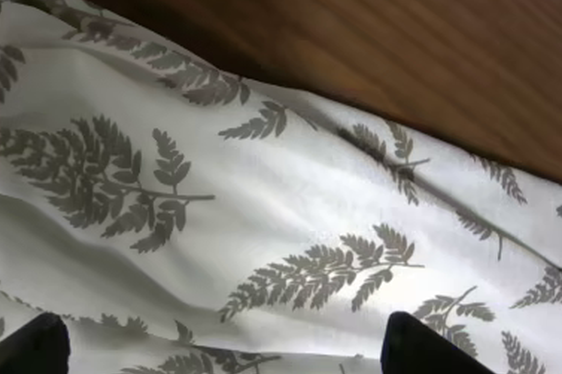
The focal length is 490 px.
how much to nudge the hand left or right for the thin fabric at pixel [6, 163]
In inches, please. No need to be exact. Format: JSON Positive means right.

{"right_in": -3}

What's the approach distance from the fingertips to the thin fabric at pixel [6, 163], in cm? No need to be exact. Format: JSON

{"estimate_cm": 9}

